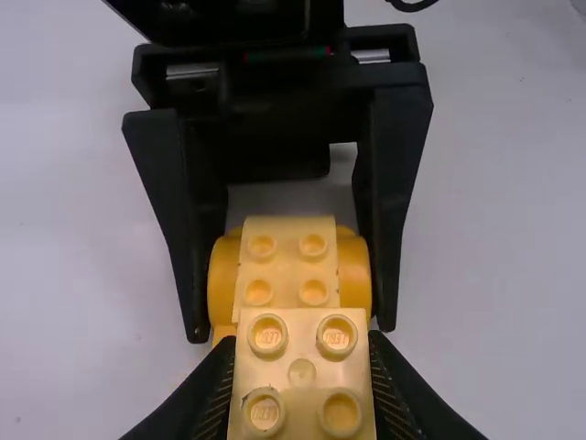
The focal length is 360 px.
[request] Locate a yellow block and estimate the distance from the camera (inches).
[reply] <302, 403>, 3.3 inches
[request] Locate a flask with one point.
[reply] Flask not found
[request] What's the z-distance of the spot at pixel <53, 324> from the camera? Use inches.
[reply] 5.7
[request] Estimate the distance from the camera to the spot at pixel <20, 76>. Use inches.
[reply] 9.7
